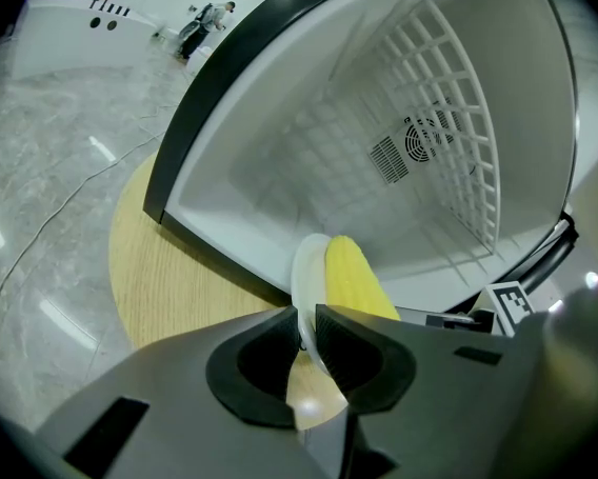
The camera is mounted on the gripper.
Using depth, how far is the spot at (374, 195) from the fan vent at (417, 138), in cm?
13.6

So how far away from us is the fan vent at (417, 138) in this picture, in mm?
205

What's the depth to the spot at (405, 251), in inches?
12.5

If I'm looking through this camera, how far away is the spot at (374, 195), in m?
0.299

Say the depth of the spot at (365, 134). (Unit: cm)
22.6

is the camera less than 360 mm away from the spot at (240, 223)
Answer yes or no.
Yes.

